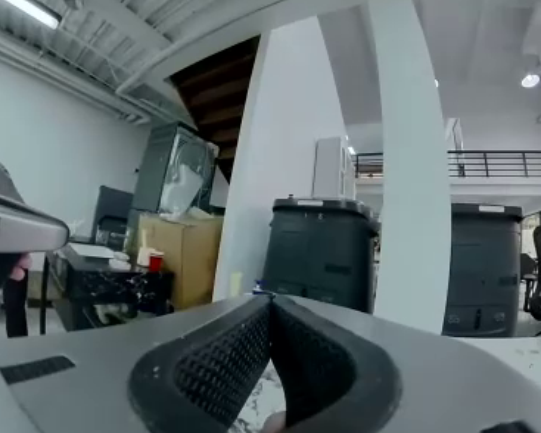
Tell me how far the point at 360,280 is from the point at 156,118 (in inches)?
138.18

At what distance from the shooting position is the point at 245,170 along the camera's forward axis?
4.223ft

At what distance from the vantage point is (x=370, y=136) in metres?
5.677

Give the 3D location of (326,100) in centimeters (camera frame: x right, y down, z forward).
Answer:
(73.5, -149.3, 259.9)

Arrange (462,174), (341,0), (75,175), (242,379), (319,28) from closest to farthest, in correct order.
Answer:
(242,379) → (341,0) → (319,28) → (75,175) → (462,174)

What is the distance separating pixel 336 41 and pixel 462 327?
4612 mm

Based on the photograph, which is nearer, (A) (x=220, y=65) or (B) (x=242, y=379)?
(B) (x=242, y=379)

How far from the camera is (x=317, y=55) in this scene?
90.58 inches

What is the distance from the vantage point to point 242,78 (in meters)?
2.108

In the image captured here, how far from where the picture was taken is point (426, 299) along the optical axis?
57.1cm

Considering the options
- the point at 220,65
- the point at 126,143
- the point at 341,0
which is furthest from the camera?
the point at 126,143

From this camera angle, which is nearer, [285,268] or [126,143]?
[285,268]

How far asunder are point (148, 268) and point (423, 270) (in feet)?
3.904

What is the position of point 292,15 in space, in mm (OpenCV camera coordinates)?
(160, -1439, 1219)

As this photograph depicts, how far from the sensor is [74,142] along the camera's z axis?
8.179 feet

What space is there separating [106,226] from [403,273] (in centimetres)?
345.6

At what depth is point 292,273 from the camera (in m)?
1.133

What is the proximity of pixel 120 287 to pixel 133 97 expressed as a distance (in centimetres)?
290.2

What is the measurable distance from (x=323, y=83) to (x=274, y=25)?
4.443ft

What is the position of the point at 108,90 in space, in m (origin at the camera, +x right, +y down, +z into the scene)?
(-2.402, -1.780, 2.513)

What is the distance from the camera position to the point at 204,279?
4.093ft

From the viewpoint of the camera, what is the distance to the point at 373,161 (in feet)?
18.866

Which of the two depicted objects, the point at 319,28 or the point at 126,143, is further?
the point at 126,143
